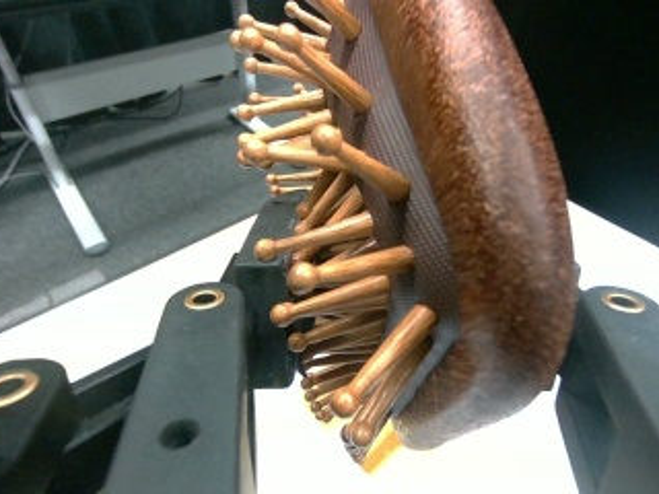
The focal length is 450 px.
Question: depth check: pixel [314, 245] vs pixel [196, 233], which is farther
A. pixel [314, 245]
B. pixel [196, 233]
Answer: B

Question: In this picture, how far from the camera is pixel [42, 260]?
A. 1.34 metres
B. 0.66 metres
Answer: A

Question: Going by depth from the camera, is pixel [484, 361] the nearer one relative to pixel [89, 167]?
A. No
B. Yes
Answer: B

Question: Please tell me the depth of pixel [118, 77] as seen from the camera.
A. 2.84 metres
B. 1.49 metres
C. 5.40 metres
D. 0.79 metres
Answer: B

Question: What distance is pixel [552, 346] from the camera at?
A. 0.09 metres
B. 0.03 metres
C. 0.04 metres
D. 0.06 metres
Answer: D

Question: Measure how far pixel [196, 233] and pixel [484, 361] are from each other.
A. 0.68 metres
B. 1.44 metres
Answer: B

